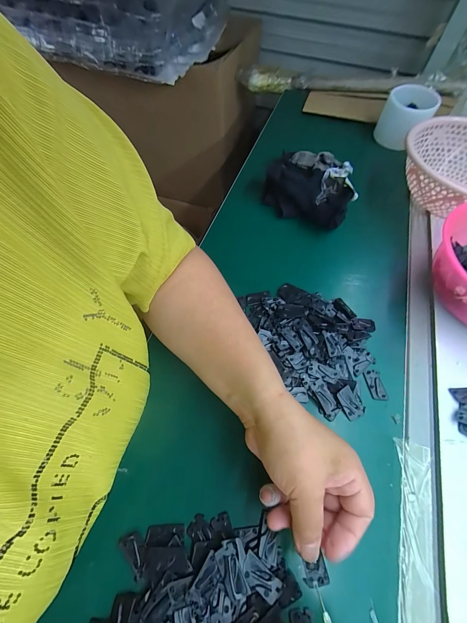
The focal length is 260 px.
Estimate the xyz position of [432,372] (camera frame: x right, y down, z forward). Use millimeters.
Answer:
(231, 71, 307)

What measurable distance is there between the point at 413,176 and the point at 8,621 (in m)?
0.59

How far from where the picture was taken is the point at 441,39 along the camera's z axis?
550 millimetres

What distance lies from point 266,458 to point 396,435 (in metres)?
0.16

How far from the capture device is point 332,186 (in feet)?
1.29

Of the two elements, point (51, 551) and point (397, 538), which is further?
point (397, 538)

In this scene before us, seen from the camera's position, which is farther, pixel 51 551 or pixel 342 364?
pixel 342 364

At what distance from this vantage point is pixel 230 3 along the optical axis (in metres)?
0.71

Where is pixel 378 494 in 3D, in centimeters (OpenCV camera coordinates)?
(13.8, 17.4, 25.2)

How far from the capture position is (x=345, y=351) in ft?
1.02

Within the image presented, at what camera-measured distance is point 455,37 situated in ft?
1.81

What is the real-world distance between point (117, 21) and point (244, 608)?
0.88 m

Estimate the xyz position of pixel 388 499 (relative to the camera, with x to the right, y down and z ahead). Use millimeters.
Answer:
(146, 177, 249)

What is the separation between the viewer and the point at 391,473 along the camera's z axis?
0.852 feet

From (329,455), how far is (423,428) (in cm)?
15.2

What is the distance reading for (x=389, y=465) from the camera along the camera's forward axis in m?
0.26

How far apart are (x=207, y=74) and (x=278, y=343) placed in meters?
0.68

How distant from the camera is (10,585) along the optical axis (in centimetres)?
14.2

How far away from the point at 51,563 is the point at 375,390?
1.014ft

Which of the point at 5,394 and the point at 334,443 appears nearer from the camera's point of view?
the point at 5,394

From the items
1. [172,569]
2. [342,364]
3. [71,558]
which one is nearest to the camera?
[71,558]

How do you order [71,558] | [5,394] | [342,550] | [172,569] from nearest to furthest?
1. [5,394]
2. [71,558]
3. [342,550]
4. [172,569]

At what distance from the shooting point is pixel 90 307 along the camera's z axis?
0.18 metres
